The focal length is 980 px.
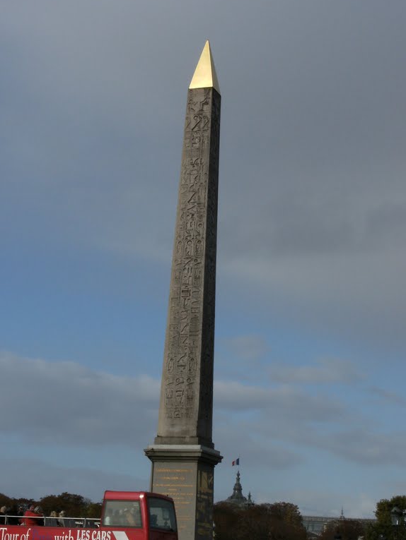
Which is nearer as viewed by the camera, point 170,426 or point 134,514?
point 134,514

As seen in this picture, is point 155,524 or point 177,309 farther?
point 177,309

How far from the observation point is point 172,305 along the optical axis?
1266 inches

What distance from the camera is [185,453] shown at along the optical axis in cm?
3121

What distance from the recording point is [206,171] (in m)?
33.3

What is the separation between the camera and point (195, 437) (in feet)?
103

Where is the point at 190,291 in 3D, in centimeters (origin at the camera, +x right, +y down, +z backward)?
(-40, 71, -3191)

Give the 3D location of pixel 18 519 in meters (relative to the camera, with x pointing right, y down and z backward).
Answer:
(-4.43, 6.01, -23.51)

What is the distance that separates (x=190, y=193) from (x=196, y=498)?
10129mm

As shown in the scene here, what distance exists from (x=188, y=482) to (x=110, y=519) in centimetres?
943

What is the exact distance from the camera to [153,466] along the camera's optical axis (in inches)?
1263

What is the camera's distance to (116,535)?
22.1m

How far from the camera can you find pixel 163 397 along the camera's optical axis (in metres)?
31.9

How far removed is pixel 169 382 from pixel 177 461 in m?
2.53

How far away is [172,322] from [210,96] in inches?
325

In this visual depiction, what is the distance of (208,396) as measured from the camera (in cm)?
3224

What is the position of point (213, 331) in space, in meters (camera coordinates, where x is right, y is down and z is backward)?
(0.34, 2.03, -32.52)

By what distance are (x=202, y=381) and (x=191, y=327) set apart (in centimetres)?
180

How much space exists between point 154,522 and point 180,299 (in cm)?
1061

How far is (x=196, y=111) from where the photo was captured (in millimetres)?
34271
